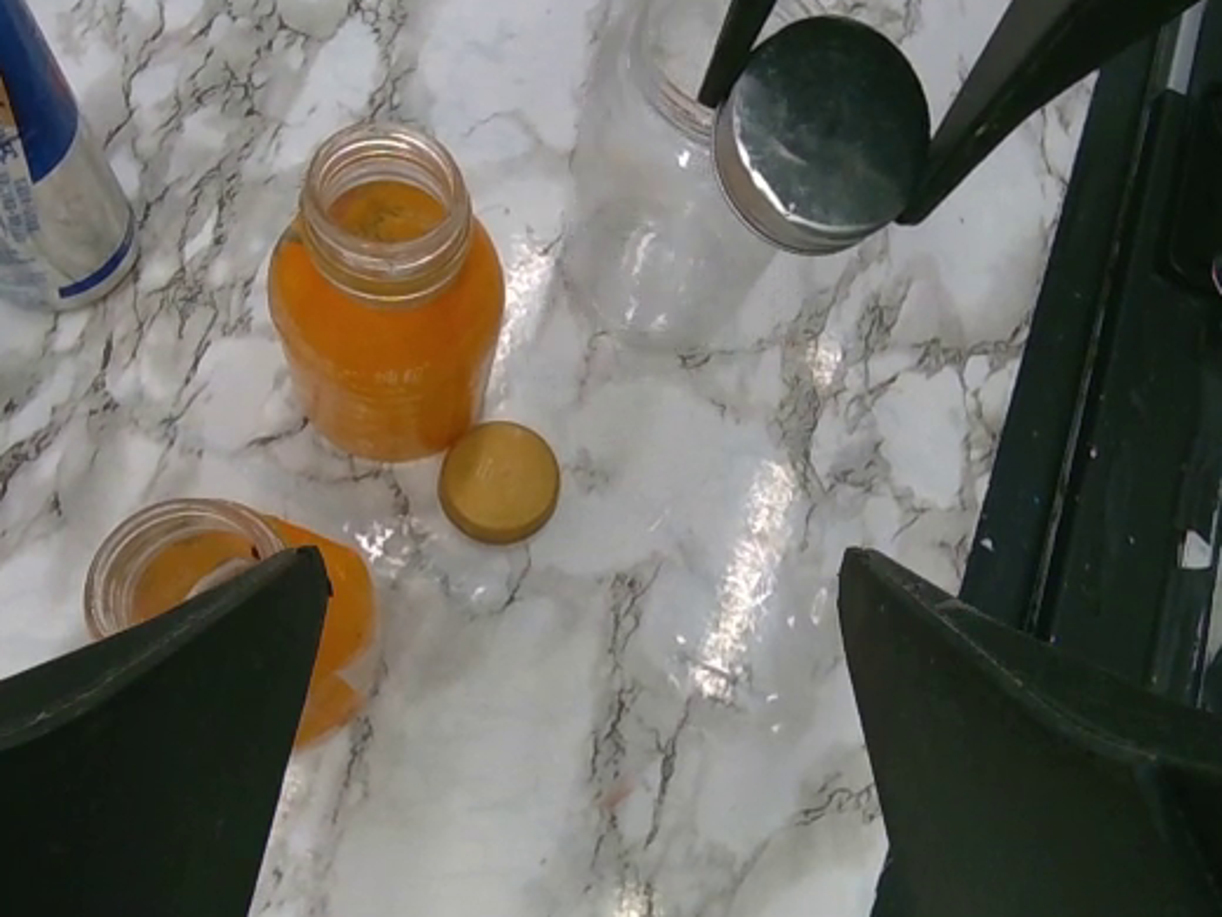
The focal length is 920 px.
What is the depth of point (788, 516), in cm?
33.1
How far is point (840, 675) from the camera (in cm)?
31.7
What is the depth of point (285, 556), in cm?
14.0
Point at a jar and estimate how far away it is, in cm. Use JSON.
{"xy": [384, 285], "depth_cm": 21.5}
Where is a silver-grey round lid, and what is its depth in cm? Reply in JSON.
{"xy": [823, 125], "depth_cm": 21.2}
